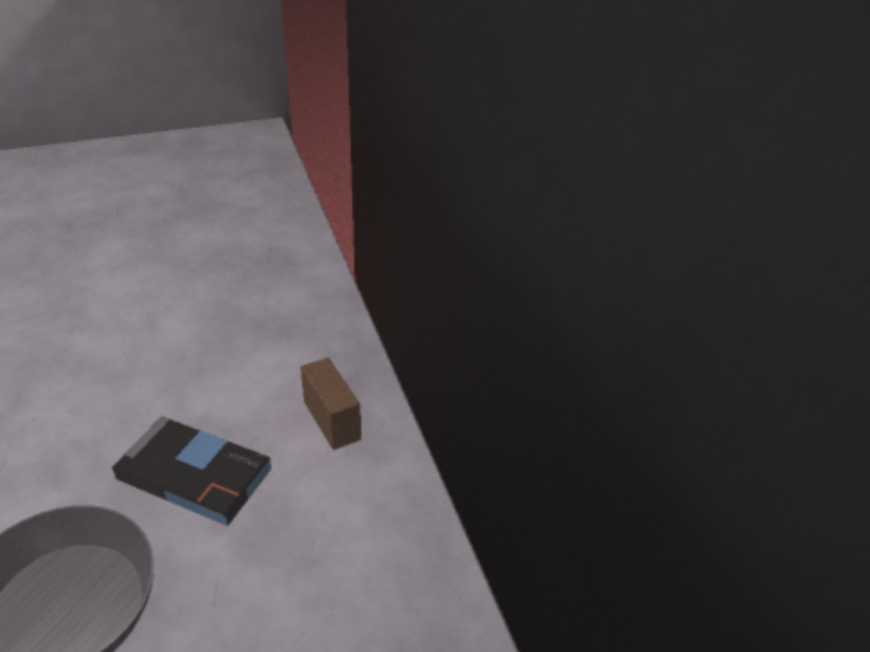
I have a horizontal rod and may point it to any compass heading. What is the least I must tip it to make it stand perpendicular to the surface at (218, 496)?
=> approx. 90°
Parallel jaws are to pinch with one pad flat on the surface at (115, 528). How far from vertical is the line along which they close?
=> approx. 68°
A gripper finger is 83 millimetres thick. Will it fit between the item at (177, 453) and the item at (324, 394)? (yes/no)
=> no
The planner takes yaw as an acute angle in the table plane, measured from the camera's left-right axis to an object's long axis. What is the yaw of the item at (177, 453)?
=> approx. 22°
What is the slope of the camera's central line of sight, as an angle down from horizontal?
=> approx. 39°
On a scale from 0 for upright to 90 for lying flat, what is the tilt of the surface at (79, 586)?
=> approx. 90°
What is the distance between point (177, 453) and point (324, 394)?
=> approx. 114 millimetres
